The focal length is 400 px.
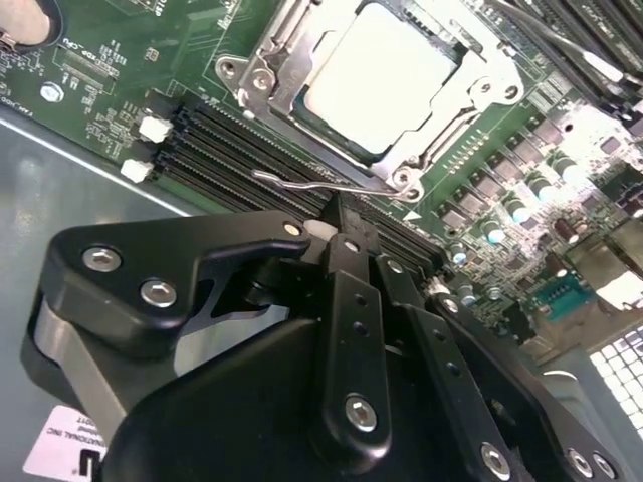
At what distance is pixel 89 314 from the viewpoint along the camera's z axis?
6.9 cm

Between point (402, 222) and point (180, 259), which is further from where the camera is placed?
point (402, 222)

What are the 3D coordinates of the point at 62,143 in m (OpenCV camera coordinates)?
(-0.107, -0.040, 0.164)

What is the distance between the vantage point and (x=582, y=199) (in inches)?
7.36

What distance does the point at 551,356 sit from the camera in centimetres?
21.3

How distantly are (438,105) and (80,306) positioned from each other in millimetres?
137

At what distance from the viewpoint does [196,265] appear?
0.276 feet

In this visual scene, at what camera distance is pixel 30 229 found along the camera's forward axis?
16.2cm

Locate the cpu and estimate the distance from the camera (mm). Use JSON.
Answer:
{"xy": [386, 75], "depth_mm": 145}

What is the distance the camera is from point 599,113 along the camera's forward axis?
16.2cm

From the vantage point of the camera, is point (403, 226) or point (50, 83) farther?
point (403, 226)

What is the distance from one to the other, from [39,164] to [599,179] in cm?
23.8

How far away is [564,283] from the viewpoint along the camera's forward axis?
0.707 feet

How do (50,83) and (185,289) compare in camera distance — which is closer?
(185,289)

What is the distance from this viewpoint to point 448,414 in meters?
0.073

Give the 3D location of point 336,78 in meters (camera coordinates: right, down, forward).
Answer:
(0.006, -0.058, 0.145)

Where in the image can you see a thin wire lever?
(308, 186)

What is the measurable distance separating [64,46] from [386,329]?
151mm

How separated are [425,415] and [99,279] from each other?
6.6cm
